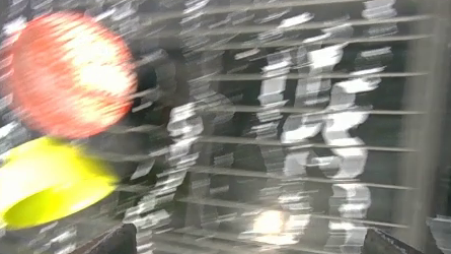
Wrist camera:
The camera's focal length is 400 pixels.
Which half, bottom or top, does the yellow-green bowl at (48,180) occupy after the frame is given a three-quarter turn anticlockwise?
top
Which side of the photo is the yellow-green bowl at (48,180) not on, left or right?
right
